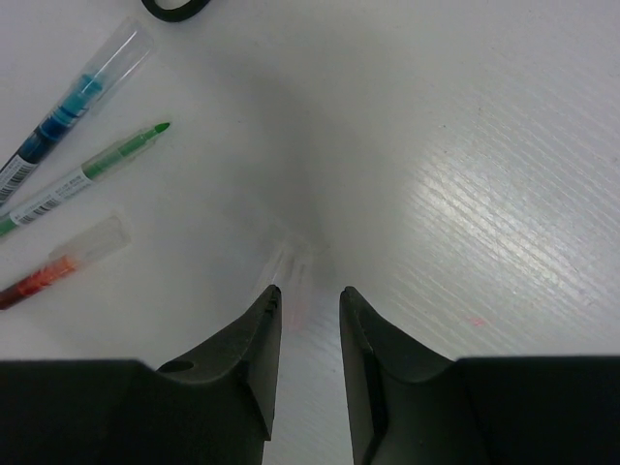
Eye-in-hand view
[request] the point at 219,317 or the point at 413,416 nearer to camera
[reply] the point at 413,416
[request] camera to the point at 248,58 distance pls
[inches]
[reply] about 6.1 in
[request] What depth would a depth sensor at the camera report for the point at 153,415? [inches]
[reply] about 1.5 in
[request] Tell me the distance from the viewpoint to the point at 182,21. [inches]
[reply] about 6.1 in
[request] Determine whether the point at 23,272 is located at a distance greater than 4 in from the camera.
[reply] yes
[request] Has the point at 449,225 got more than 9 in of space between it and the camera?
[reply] no
